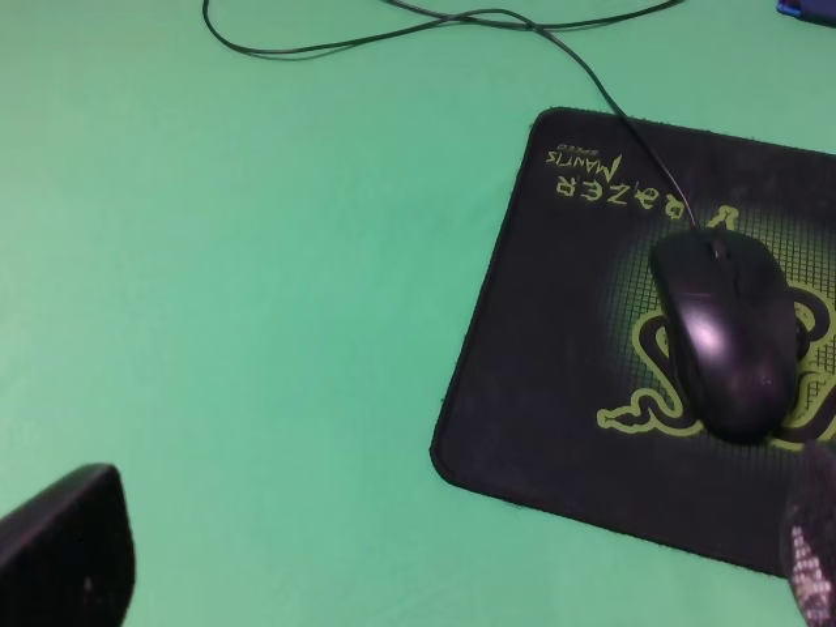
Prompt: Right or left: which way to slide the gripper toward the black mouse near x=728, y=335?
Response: Pretty sure it's right.

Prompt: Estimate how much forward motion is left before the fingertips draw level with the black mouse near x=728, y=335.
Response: It's 0.224 metres.

